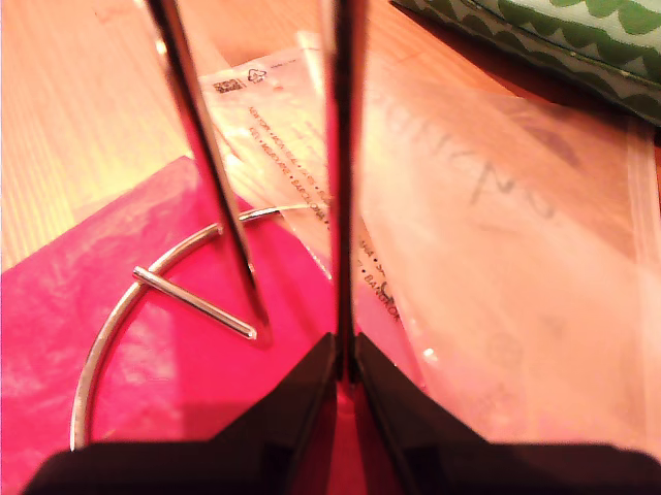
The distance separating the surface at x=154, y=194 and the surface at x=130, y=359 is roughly 2.8 in.
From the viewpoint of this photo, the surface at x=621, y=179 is 7.6 in away.
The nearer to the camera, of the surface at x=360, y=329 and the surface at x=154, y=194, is the surface at x=360, y=329.
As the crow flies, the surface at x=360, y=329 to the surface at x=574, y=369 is 2.6 in.
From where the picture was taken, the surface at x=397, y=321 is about 6.1 in away.
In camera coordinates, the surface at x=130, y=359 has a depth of 5.8 in.
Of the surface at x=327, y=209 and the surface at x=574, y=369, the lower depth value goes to the surface at x=574, y=369.
